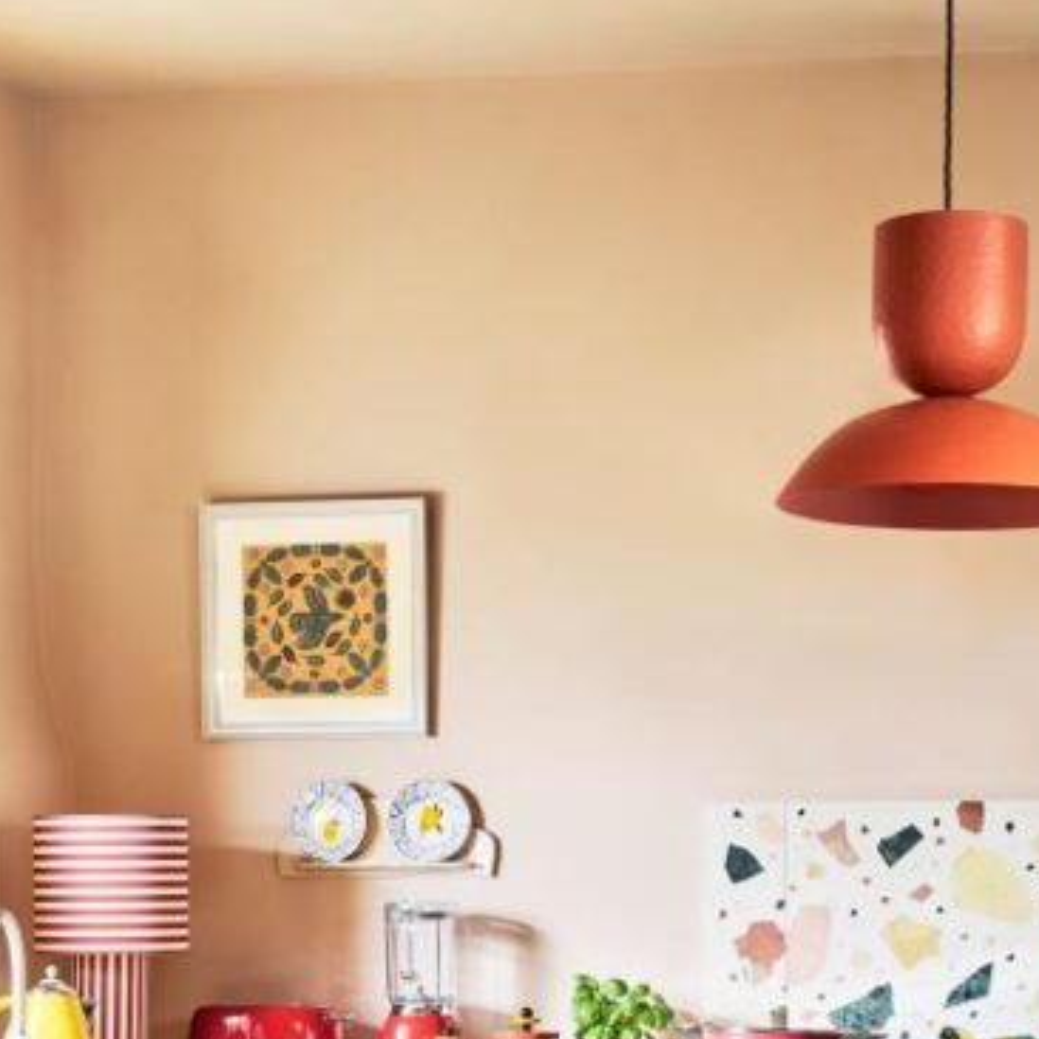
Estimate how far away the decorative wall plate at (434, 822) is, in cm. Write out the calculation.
Edges: (384, 822), (484, 822)
Real span ≈ 19.5 cm
Span in pixels = 484 − 384 = 100 px
Focal length ≈ 3490 px
Distance = focal length × real span ÷ span in pixels = 3490 × 19.5 ÷ 100 = 680.5 cm
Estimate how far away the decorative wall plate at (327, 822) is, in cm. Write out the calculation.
Edges: (332, 777), (332, 868)
Real span ≈ 17.9 cm
Span in pixels = 868 − 777 = 91 px
Distance = focal length × real span ÷ span in pixels = 3490 × 17.9 ÷ 91 = 686.5 cm
